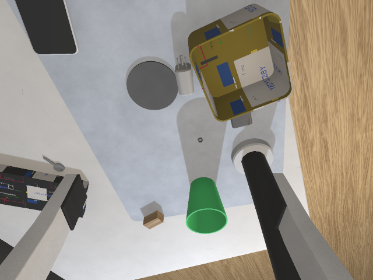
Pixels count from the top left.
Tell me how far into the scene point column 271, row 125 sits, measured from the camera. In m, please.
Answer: 0.492
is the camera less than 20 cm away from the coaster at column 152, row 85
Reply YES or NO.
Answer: NO
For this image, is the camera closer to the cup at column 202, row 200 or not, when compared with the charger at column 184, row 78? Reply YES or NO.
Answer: NO
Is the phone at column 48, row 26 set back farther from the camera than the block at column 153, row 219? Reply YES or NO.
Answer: NO
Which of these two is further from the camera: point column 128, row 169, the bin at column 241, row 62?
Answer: point column 128, row 169
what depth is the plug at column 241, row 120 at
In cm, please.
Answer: 46.3
